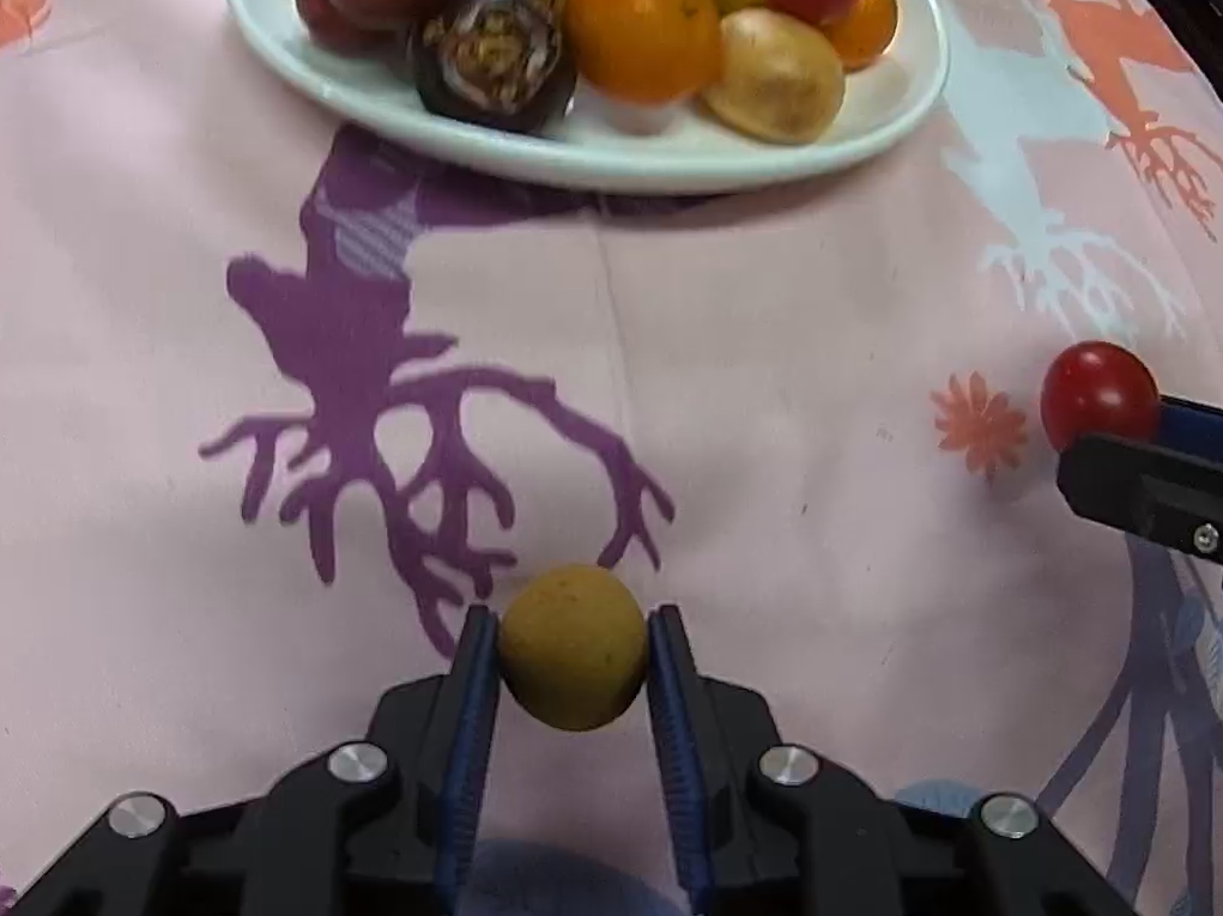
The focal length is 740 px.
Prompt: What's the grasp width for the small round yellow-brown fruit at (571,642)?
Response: 2.4 cm

